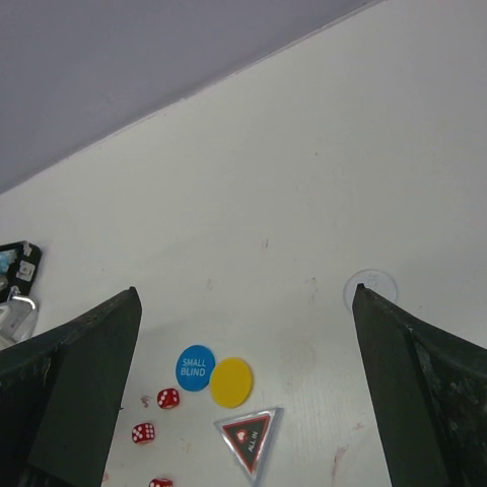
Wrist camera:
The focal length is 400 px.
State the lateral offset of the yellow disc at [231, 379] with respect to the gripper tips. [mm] 25 millimetres left
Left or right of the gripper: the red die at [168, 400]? Left
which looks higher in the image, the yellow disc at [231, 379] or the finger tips The finger tips
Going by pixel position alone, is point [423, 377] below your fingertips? Yes
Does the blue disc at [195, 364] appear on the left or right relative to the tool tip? Left
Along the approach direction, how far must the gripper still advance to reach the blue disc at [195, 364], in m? 0.102 metres
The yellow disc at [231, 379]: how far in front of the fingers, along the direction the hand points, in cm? 7.9 centimetres
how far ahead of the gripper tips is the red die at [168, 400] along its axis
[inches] 2.8 inches
